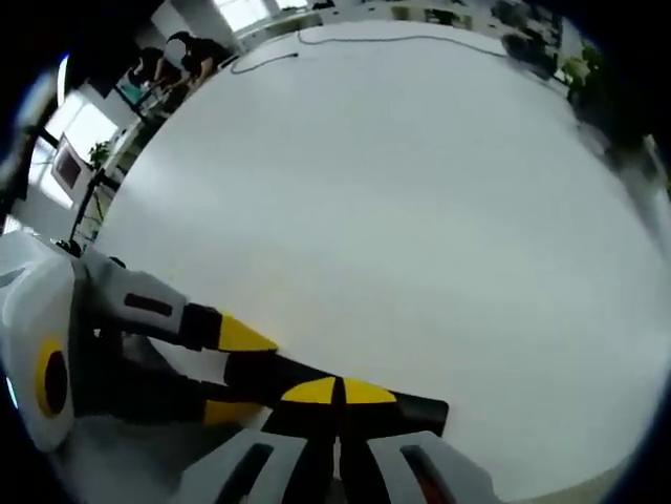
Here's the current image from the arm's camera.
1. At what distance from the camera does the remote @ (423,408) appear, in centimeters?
10.2 centimeters
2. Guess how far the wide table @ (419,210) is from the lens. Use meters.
0.152 meters
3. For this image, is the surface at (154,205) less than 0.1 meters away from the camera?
No
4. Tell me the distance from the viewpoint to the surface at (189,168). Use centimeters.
25.8 centimeters
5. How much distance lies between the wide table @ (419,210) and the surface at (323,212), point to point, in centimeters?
7.4 centimeters
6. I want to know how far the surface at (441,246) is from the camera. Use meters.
0.141 meters
